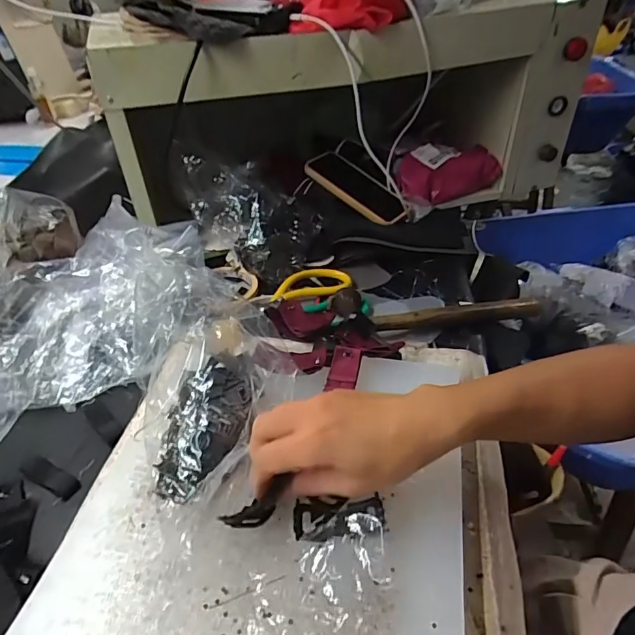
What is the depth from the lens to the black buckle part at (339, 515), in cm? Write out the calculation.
Edges: (293, 522), (384, 516)
Physical size across the view ≈ 6.1 cm
Size in pixels = √((384 − 293)² + (522 − 516)²) = 91 px
Focal length ≈ 470 px
Depth = focal length × physical size / size in pixels = 470 × 6.1 / 91 = 31.5 cm
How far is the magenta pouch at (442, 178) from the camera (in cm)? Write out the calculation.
Edges: (398, 187), (493, 155)
Physical size across the view ≈ 16.1 cm
Size in pixels = √((493 − 398)² + (187 − 155)²) = 100 px
Depth = focal length × physical size / size in pixels = 470 × 16.1 / 100 = 75.7 cm
